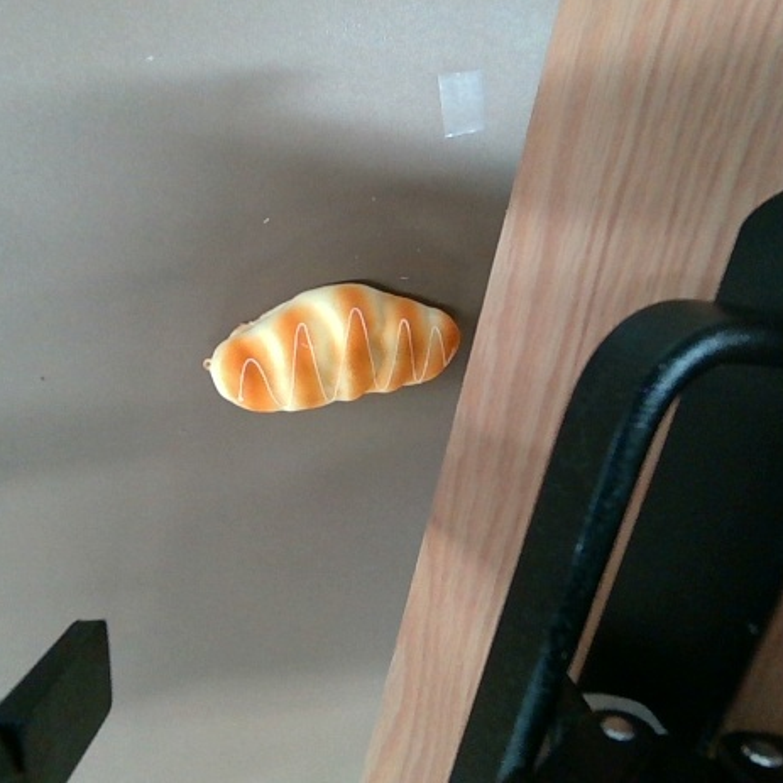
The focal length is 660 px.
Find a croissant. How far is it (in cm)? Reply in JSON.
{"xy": [339, 342], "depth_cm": 32.6}
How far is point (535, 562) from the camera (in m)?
0.109
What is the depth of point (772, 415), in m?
0.103
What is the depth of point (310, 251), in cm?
34.3
